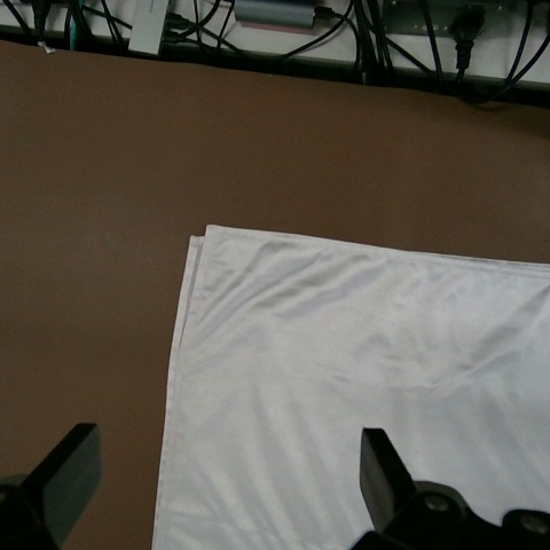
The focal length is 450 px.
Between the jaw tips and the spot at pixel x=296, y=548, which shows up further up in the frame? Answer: The jaw tips are further up in the frame.
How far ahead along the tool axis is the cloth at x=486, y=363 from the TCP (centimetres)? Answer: Roughly 32.2 centimetres ahead of the tips.
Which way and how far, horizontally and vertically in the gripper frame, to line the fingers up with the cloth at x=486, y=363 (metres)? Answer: The gripper should go 0.262 metres to the right and 0.059 metres down.
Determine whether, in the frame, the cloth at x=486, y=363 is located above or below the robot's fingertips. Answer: The cloth at x=486, y=363 appears above the robot's fingertips in the frame.
